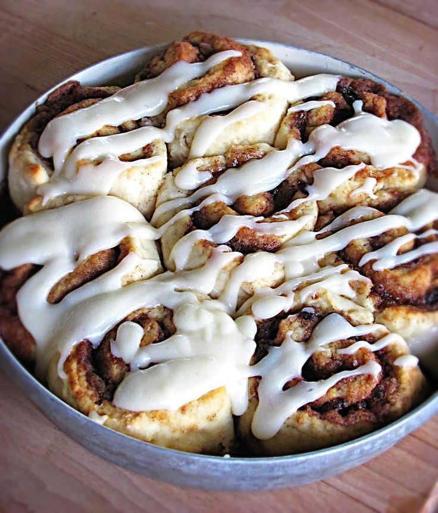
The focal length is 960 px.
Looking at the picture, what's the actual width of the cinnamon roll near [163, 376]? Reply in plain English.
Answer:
Just about 8.0 cm.
